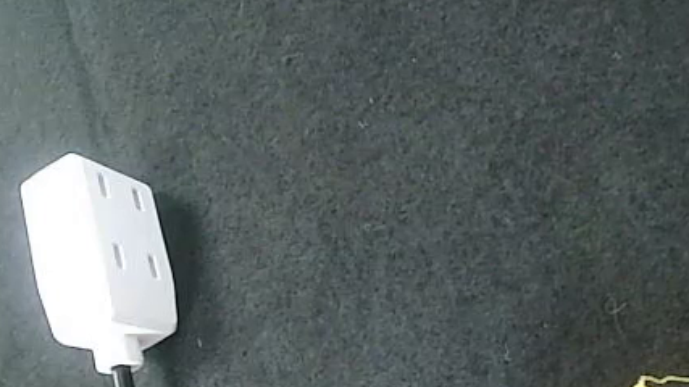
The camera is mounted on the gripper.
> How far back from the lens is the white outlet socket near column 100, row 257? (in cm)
18.9
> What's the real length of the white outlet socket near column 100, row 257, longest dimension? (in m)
0.057
